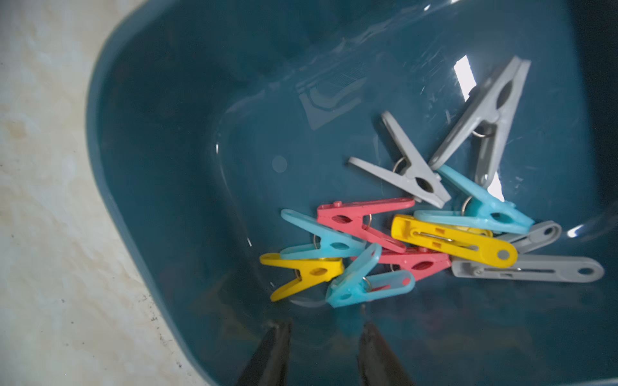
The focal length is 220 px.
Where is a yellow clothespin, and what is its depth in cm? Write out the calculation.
Pixel: (490, 251)
Edges: (392, 224), (516, 258)
Apparent span = √((516 − 392)² + (258 − 224)²) = 129 px
Actual span ≈ 6.8 cm
Distance = focal length × actual span / apparent span = 220 × 6.8 / 129 = 11.6 cm
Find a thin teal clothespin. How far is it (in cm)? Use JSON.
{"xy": [338, 244], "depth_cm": 13.8}
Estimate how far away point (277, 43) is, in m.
0.10
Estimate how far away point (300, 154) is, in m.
0.13
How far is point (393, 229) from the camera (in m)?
0.12
